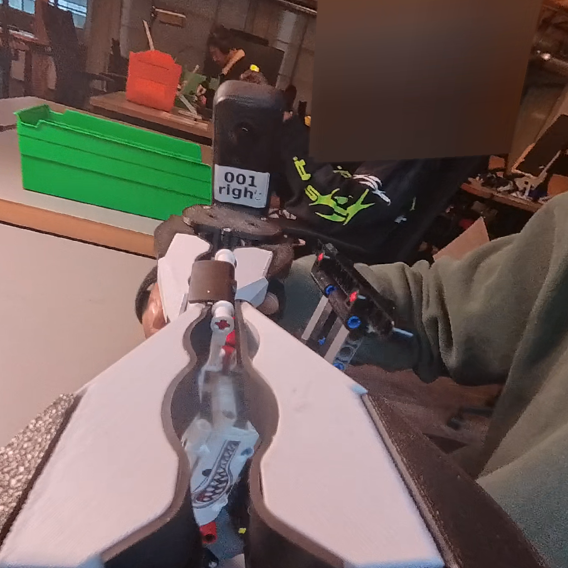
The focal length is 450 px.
farther one between pixel (100,241) and pixel (191,108):
pixel (191,108)
pixel (40,421) z distance from camera (millimetres):
79
closer one (pixel (19,13), pixel (526,248)):
pixel (526,248)
